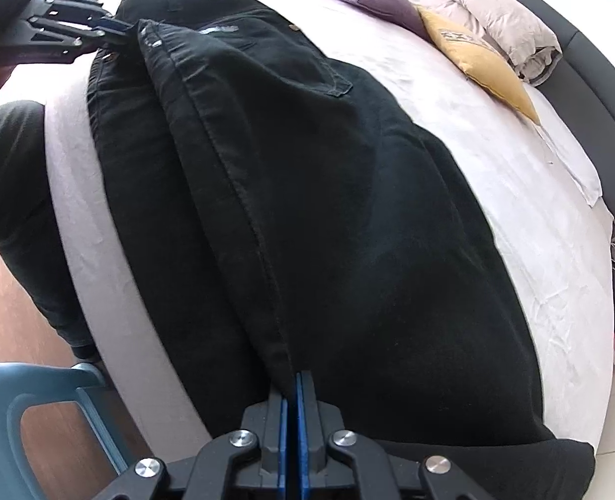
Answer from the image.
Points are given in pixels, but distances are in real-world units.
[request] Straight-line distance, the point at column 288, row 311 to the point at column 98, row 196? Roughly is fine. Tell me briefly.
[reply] Roughly 14 cm in a straight line.
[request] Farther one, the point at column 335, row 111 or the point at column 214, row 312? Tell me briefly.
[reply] The point at column 335, row 111, by depth.
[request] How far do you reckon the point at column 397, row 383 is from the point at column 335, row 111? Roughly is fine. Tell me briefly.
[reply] Looks like 18 cm.
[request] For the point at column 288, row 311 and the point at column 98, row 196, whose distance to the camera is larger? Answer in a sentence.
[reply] That would be the point at column 98, row 196.
